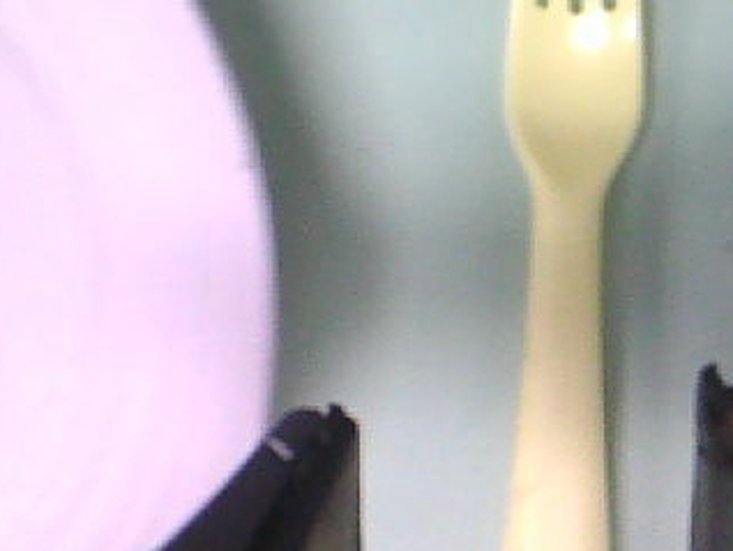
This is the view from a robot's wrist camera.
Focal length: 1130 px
The camera's distance to pixel (91, 446) comes out to 221 mm.
The camera's distance to pixel (565, 144) comes out to 201 mm.
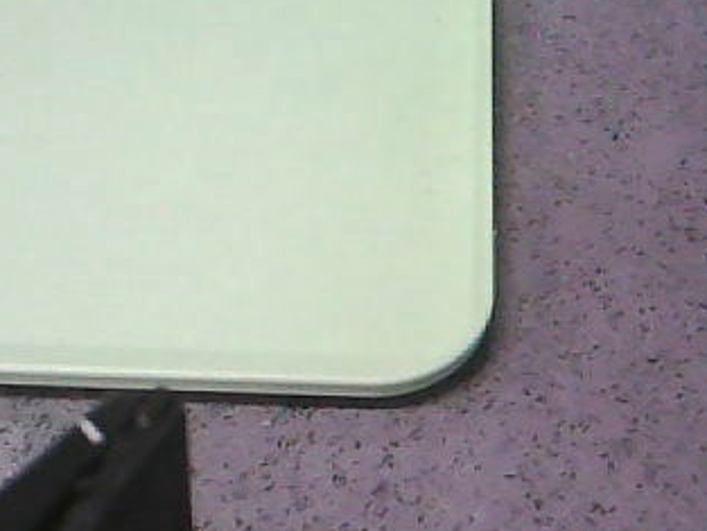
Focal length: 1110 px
The camera's distance to pixel (450, 91) comes out to 407 mm.
The camera's distance to pixel (662, 514) comes out to 287 mm.
